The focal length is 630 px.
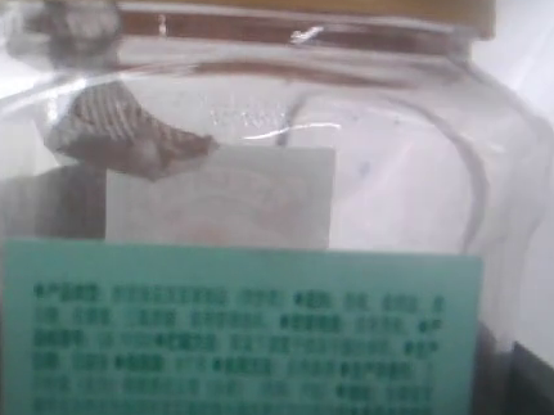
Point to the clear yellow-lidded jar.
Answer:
(242, 220)

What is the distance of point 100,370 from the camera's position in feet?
0.197

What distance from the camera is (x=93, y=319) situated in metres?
0.060

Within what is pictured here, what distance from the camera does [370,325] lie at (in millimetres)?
63

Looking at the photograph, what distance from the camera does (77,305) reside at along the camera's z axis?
0.060m

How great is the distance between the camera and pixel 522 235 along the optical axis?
51.2 cm

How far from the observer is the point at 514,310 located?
536mm

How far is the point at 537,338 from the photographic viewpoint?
53.6 cm
